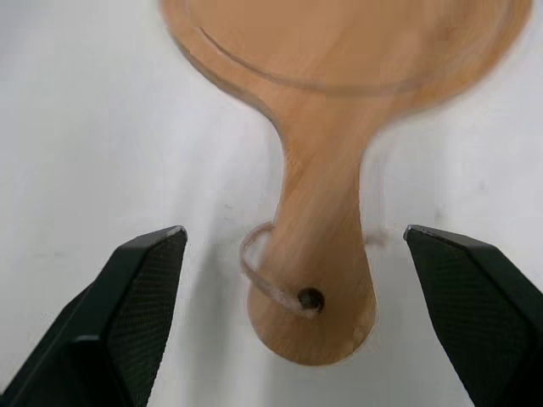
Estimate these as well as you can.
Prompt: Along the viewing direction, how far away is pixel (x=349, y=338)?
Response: ~108 mm

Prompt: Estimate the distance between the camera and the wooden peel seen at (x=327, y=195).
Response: ~122 mm

